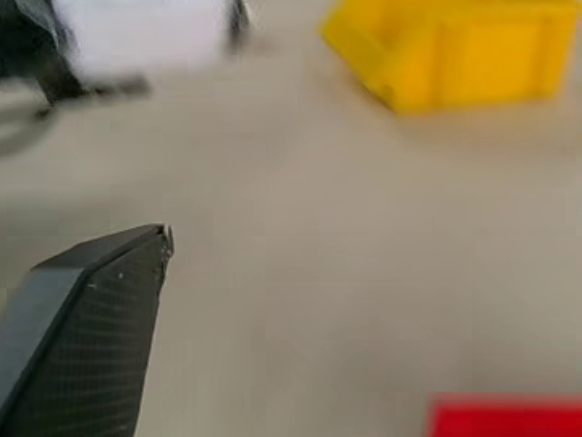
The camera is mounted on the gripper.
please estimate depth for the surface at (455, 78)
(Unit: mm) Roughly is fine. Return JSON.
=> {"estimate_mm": 464}
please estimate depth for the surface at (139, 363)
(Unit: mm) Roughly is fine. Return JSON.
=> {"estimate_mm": 92}
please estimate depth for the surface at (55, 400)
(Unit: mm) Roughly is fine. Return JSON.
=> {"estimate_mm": 66}
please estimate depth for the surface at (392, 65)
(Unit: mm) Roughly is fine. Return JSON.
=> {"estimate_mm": 443}
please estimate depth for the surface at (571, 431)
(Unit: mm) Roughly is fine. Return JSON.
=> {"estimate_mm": 205}
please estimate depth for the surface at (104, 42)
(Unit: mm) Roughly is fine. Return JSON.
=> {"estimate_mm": 187}
